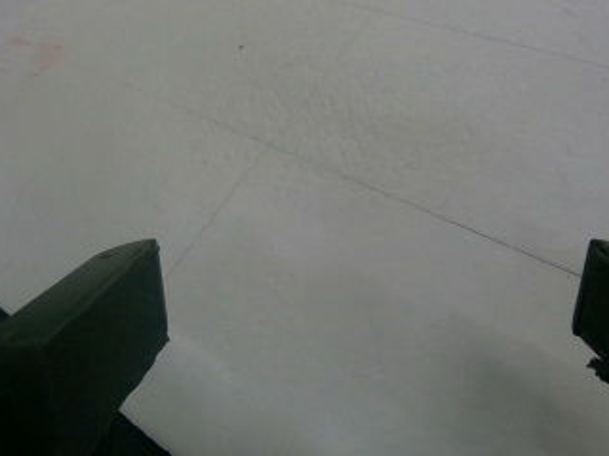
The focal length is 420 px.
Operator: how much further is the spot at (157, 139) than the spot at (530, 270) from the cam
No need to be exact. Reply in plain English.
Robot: That's about 6 cm.
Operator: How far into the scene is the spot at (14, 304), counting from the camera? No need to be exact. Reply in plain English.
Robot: 17 cm or so.
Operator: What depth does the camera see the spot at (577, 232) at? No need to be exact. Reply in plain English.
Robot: 14 cm from the camera.
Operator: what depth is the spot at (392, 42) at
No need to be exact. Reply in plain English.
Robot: Estimated at 19 cm.
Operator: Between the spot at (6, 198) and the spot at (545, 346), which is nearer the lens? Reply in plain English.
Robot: Looks like the spot at (545, 346).
